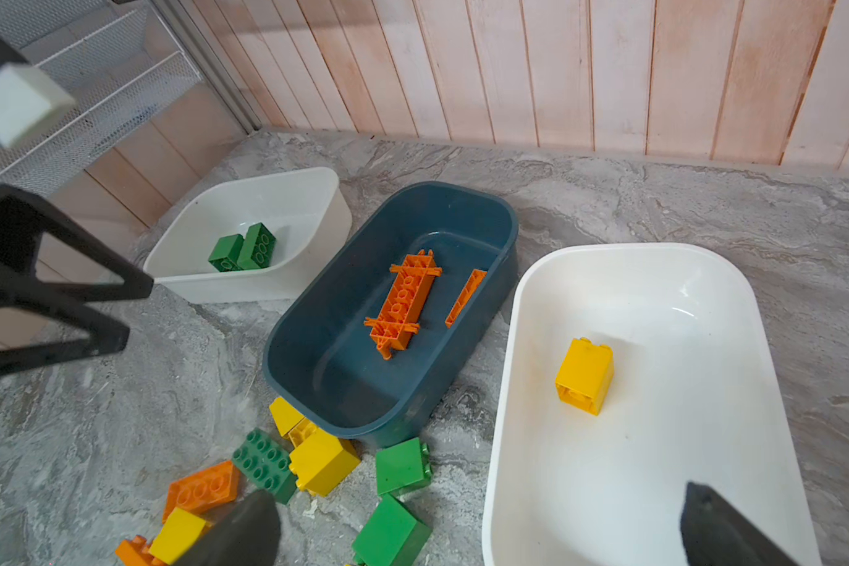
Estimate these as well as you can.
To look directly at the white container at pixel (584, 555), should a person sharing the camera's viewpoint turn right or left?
Right.
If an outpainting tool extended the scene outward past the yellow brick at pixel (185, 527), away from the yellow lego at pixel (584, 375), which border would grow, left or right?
Left.
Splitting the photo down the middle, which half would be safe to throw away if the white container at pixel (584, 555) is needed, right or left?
Left.
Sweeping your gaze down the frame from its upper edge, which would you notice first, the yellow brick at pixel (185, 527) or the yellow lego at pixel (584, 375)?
The yellow lego.
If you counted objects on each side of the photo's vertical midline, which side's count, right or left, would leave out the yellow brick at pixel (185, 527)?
Right.
